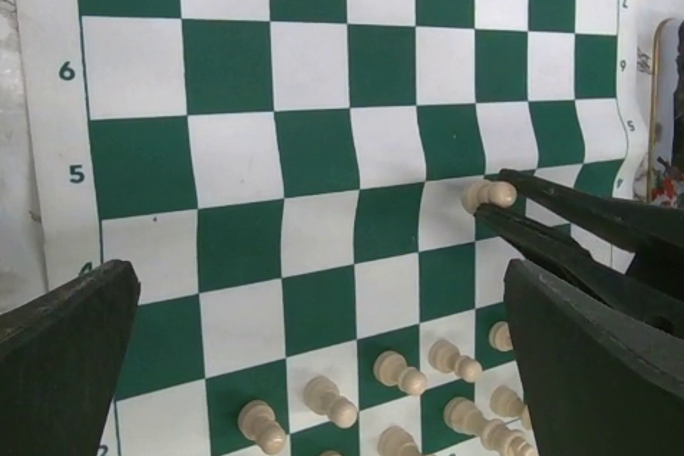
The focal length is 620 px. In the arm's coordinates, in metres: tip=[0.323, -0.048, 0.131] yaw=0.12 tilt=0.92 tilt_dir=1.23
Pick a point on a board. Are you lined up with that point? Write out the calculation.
Board: at (327, 23)
Where the gripper would land if lowered vertically: (184, 225)
Error right in the image ~ 0.065 m
Error up in the image ~ 0.085 m
Image right, in the arm's axes = (cos(yaw), sin(yaw)) = (cos(0.12), sin(0.12)) = (0.993, 0.120)
Image up, in the arm's axes = (-sin(yaw), cos(yaw)) = (-0.120, 0.993)
Move = error right * image right + error up * image up = 0.065 * (0.993, 0.120) + 0.085 * (-0.120, 0.993) = (0.054, 0.092) m
Goal = tip + move = (0.323, -0.048) + (0.054, 0.092) = (0.377, 0.044) m
Distance to move = sqrt(0.054**2 + 0.092**2) = 0.107 m
Lined up (within 0.02 m)? 0.107 >= 0.02, so no
